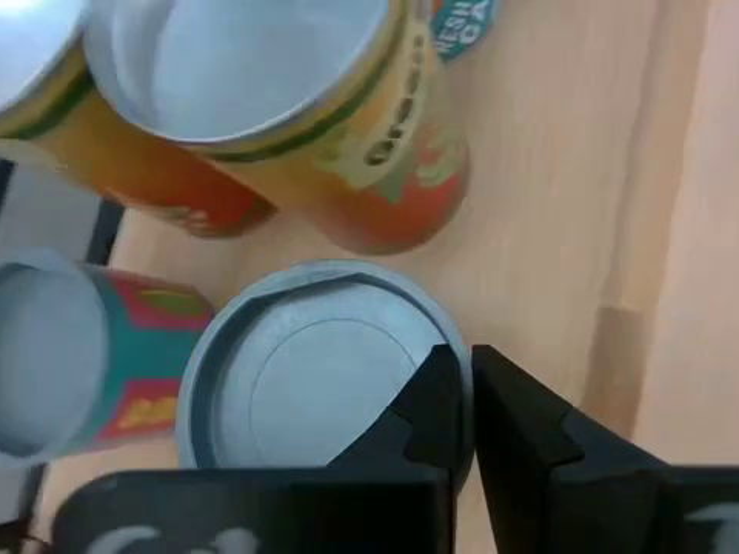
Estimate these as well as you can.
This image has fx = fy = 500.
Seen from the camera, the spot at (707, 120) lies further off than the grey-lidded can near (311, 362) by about 8.0 centimeters.
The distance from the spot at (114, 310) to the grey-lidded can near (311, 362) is 7.6 centimeters.
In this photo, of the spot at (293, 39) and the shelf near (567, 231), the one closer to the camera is the spot at (293, 39).
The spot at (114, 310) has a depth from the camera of 15.9 centimeters.
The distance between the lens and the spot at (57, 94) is 11.9 centimeters.
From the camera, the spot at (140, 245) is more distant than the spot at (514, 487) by 15.7 centimeters.
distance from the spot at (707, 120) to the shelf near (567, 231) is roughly 9.5 centimeters
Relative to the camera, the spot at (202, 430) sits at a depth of 11.9 centimeters.
